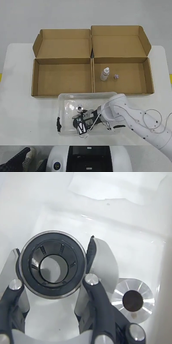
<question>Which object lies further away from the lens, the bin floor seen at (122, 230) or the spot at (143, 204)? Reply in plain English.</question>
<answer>Farther: the bin floor seen at (122, 230)</answer>
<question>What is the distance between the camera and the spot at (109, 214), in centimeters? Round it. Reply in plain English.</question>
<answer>Approximately 17cm.</answer>
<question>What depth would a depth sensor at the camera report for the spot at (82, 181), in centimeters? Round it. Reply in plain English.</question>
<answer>I'd say 12cm.</answer>
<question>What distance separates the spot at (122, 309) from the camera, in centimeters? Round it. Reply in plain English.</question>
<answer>12cm or so.</answer>
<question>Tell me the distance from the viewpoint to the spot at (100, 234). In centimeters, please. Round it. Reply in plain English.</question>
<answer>About 18cm.</answer>
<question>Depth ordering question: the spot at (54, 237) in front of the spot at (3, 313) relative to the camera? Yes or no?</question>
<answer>no</answer>
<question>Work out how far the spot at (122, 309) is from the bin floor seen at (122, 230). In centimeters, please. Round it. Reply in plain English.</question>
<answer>About 10cm apart.</answer>
